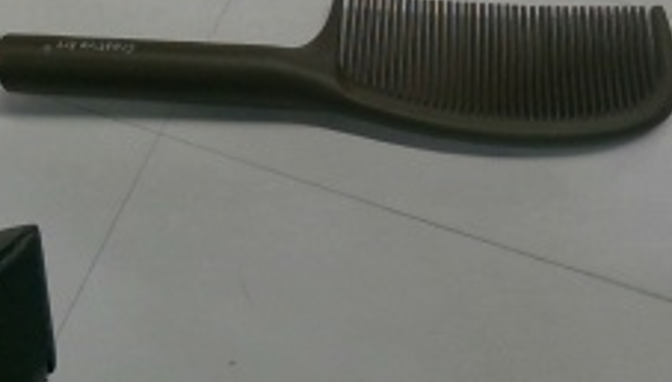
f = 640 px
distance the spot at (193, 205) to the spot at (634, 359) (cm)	13.0
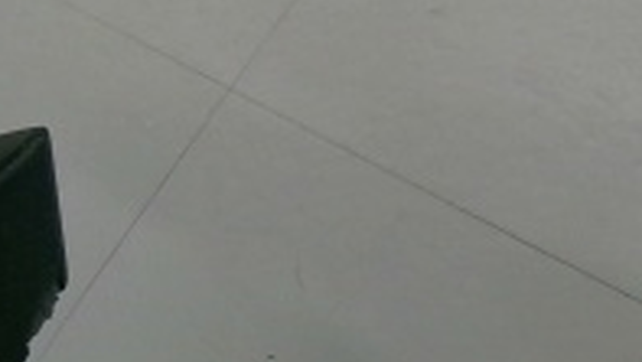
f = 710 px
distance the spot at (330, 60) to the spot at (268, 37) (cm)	2.1
